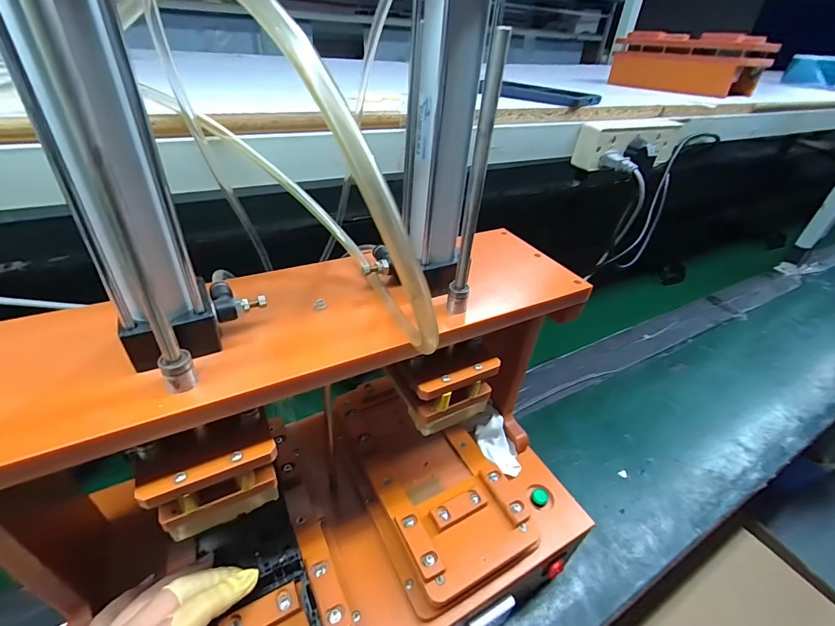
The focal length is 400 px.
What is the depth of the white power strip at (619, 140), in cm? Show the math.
Opposite edges: (574, 147), (678, 141)
Real span ≈ 13.6 cm
Apparent span = √((678 − 574)² + (147 − 141)²) = 104 px
Distance from the camera = focal length × real span ÷ apparent span = 400 × 13.6 ÷ 104 = 52.3 cm
